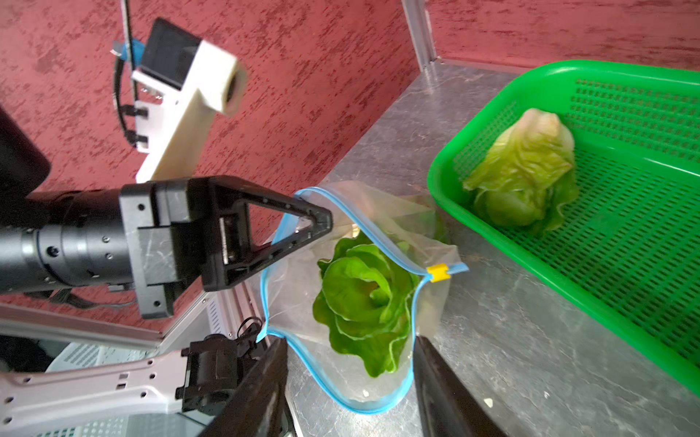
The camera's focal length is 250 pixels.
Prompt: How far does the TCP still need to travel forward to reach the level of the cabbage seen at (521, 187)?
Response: 0.200 metres.

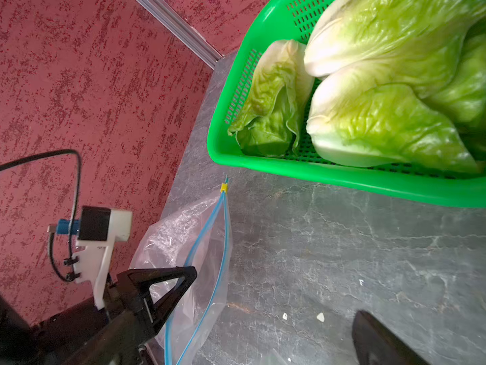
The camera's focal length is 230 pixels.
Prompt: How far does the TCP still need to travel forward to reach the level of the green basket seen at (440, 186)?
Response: 0.066 metres.

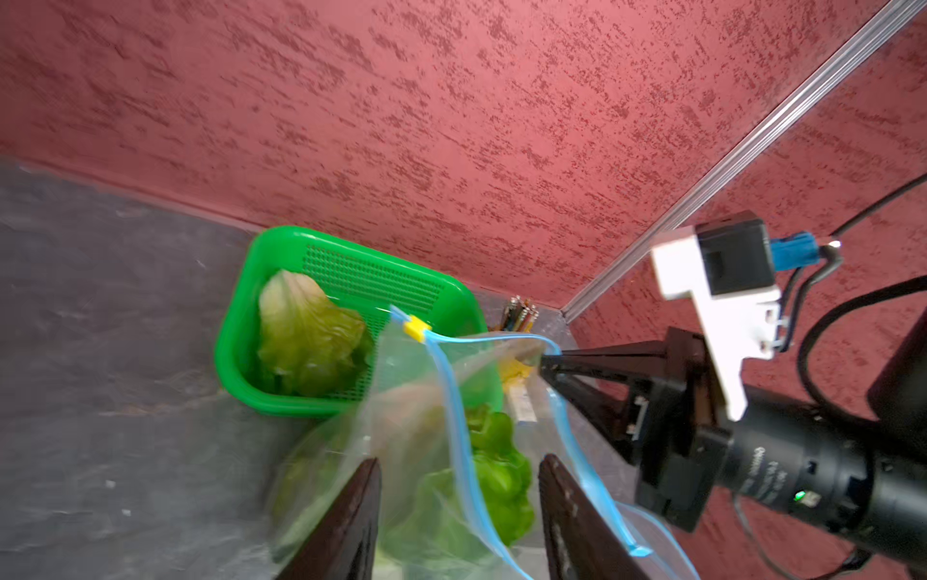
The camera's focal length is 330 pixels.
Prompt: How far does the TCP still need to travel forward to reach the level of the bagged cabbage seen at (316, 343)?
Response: 0.248 metres.

